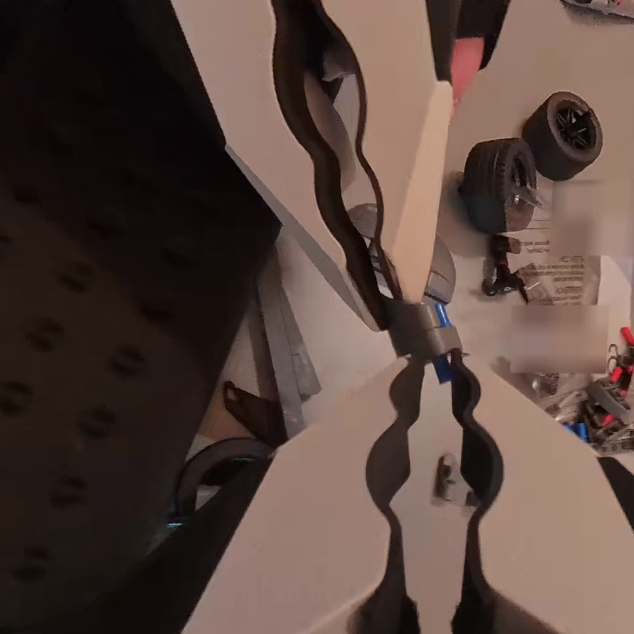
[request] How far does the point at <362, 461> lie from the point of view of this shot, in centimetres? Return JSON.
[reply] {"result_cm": 9.0}
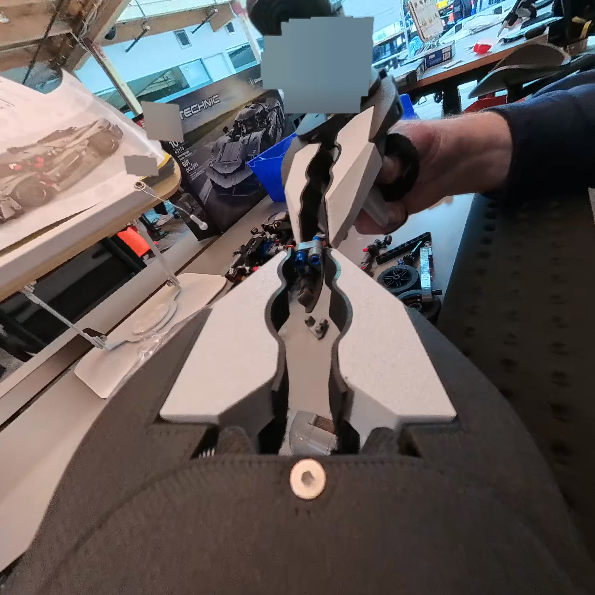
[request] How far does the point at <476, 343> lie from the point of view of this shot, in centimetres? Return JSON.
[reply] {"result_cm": 19.2}
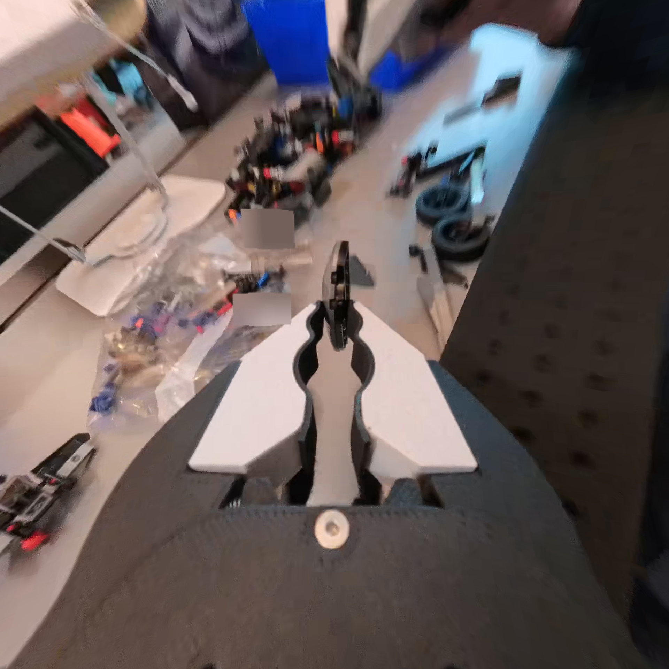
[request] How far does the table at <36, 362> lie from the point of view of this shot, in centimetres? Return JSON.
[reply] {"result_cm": 31.0}
